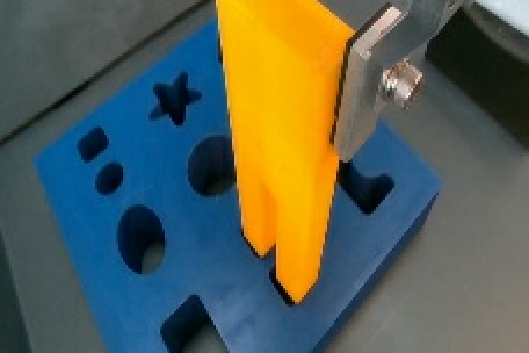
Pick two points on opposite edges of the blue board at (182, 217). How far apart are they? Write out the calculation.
Physical size ≈ 23.9 cm
Endpoints: (73, 130), (330, 336)
Apparent size = √((330 − 73)² + (336 − 130)²) = 329 px
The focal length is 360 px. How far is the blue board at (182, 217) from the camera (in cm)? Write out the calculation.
Distance from the camera = focal length × physical size / apparent size = 360 × 23.9 / 329 = 26.2 cm
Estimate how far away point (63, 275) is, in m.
0.30
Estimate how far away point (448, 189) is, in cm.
31.5
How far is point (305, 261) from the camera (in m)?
0.18
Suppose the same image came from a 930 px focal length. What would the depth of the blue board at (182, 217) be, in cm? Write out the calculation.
Distance from the camera = focal length × physical size / apparent size = 930 × 23.9 / 329 = 67.6 cm
